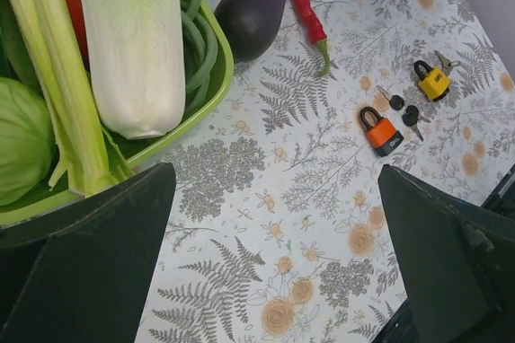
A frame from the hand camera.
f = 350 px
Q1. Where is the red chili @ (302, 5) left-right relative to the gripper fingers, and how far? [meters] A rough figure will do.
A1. 0.03 meters right

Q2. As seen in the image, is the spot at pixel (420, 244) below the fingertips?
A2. yes

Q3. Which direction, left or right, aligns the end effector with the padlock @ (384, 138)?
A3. right

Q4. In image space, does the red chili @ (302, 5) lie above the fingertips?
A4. yes

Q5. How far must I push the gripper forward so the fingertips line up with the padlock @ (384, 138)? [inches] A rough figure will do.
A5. 9 inches

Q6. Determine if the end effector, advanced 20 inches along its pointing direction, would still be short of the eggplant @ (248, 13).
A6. no

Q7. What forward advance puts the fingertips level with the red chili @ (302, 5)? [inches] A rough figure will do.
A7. 14 inches

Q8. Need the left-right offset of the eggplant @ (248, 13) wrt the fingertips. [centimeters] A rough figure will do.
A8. 4 centimeters left

